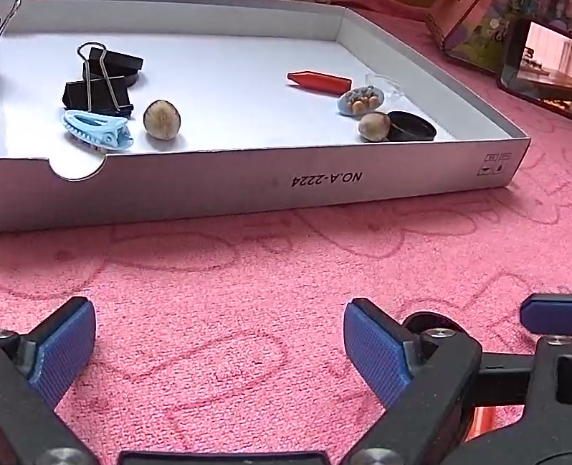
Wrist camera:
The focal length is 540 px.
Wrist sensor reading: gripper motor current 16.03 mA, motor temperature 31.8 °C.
Q: Work out how far the point at (359, 65) is from the camera's viewpoint. Roughly is fine.
A: About 425 millimetres.
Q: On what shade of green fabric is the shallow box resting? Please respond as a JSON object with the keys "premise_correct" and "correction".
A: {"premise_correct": false, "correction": "The fabric beneath the box is pink, not green."}
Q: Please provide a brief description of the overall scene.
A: A shallow, light-coloured box holding several small items rests on a patterned fabric surface. Parts of a gripper with blue pads are visible in the foreground, and a few other objects lie in the background.
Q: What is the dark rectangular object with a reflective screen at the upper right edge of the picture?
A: A black phone
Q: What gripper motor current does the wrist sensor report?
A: The reported gripper motor current is 16.03 mA.
Q: What's the depth of the black cap seen at (411, 125) in this frame? Roughly is fine.
A: Estimated at 330 millimetres.
